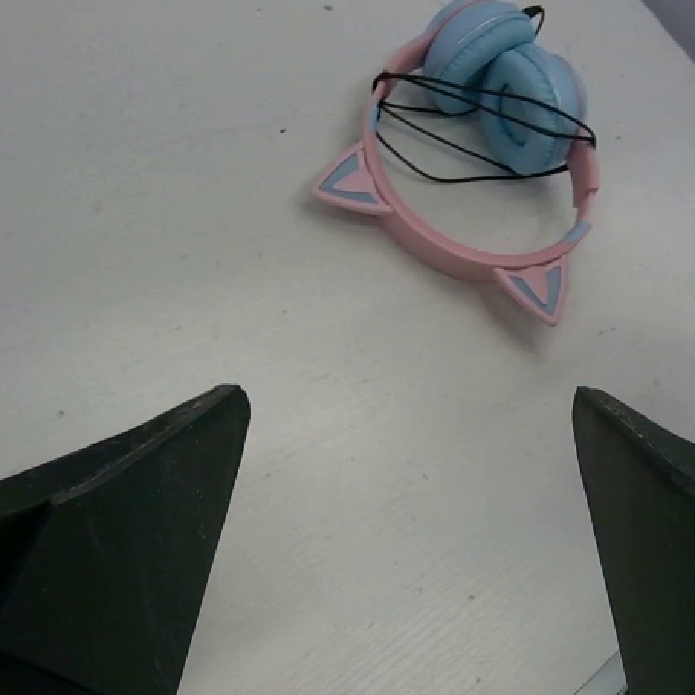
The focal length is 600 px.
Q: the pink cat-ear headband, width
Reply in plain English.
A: The pink cat-ear headband: about 169 millimeters.
